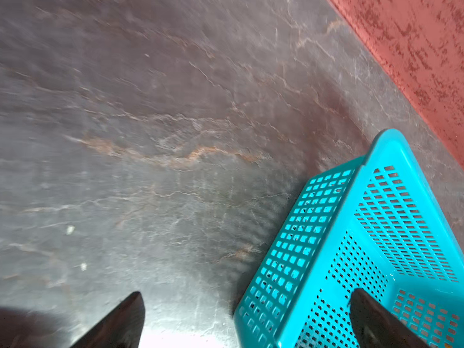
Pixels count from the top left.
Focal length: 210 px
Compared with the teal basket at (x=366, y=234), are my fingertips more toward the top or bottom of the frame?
The fingertips are nearer the bottom of the frame than the teal basket at (x=366, y=234).
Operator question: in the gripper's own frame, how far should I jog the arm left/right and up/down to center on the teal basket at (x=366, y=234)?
Move 18.8 cm to the right and 12.9 cm down.
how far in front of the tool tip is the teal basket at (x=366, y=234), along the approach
Roughly 19.5 cm.
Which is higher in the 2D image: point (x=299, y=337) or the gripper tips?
The gripper tips are higher in the 2D image.
